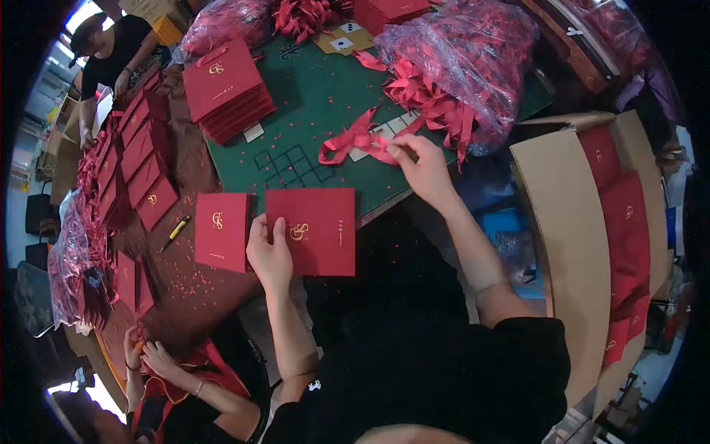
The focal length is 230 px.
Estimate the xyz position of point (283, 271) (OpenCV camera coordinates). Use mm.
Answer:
(-102, 69, 309)

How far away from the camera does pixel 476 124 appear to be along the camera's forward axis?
0.351 m

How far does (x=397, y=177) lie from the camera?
0.379m

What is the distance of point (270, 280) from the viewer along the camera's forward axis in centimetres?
30.7

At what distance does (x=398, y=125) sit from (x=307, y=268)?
0.301 m

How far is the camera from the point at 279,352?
0.329 m

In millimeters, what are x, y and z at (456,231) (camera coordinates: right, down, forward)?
(159, 13, 332)

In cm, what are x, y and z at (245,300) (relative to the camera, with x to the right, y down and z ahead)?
(-21.5, 15.3, 39.3)

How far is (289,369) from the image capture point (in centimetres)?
31.9

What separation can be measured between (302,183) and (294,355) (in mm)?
294

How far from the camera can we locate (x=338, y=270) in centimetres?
35.7

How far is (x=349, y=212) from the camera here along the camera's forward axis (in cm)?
35.9

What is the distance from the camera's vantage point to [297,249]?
359mm

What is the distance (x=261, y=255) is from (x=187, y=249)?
0.240 m

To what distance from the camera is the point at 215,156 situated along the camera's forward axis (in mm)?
391
